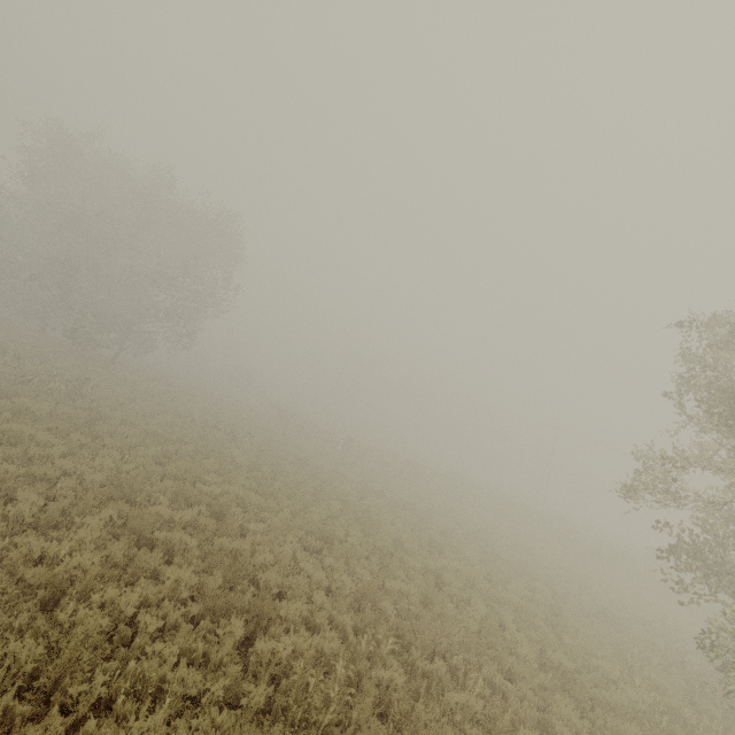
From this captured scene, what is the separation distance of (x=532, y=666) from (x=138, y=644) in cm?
864

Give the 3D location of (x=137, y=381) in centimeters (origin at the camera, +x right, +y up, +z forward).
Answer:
(-1664, -104, 2656)

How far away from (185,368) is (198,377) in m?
6.06

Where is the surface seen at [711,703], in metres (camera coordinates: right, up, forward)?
(9.53, -9.30, 10.18)

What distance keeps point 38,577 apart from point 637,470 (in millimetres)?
15242

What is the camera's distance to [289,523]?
12.1 meters

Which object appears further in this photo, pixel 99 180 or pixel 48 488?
pixel 99 180

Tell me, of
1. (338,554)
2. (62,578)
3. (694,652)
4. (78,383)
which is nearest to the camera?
(62,578)

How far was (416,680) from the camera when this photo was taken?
727 centimetres

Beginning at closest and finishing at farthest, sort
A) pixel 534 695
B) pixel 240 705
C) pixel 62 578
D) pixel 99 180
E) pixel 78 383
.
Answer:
pixel 240 705 < pixel 62 578 < pixel 534 695 < pixel 78 383 < pixel 99 180

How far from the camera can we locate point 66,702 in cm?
443

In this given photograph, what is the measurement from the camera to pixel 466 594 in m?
11.9

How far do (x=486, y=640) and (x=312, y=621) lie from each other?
482 cm

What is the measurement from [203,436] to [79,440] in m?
7.54

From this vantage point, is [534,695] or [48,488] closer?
[534,695]

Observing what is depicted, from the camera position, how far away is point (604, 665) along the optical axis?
9977 mm

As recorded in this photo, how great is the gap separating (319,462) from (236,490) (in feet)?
40.5

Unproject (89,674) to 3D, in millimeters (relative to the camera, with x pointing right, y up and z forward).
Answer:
(-3416, -3768, 4508)

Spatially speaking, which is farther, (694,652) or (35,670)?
(694,652)

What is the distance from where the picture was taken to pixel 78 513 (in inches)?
316

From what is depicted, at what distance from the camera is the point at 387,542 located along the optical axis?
12820mm

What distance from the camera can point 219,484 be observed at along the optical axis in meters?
13.3
